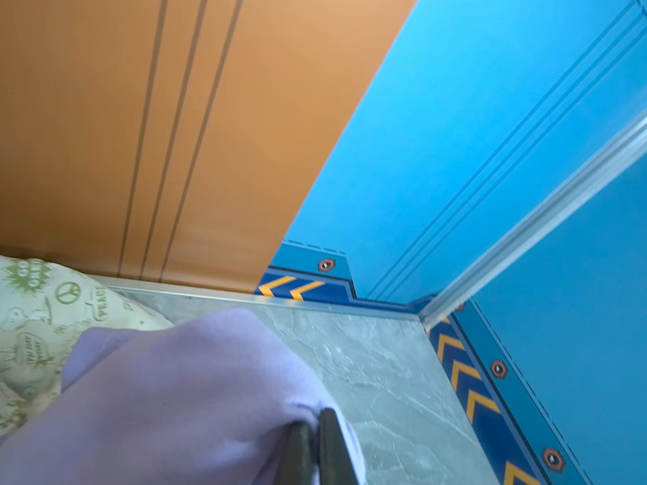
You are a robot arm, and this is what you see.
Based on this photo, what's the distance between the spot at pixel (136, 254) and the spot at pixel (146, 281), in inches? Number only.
2.9

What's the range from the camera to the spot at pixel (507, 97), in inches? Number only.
22.0

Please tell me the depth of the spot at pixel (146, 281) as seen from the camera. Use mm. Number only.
623

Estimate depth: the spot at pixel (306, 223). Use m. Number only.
0.635

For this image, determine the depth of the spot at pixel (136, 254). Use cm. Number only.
57.3

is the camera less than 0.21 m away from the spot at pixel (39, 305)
No

